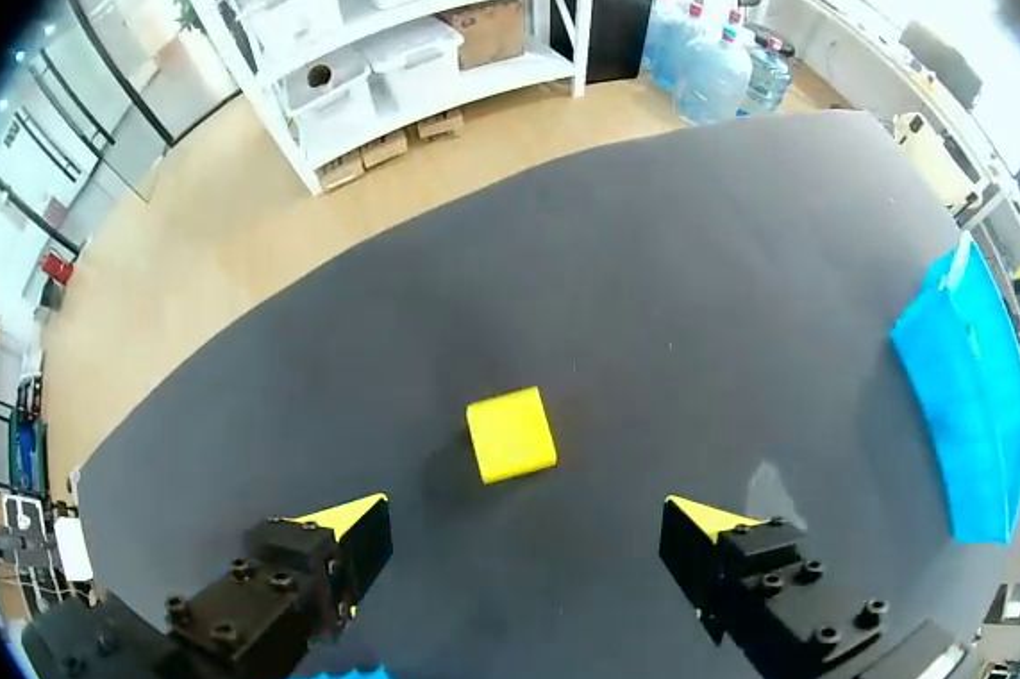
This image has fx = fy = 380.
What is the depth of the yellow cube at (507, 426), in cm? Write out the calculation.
Actual size ≈ 3.2 cm
Opposite edges: (500, 397), (521, 474)
Size in pixels = sqrt((521 - 500)^2 + (474 - 397)^2) = 80 px
Depth = focal length * actual size / size in pixels = 380 * 3.2 / 80 = 15.2 cm
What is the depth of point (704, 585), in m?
0.073
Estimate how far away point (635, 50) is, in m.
1.112
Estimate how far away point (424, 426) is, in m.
0.176
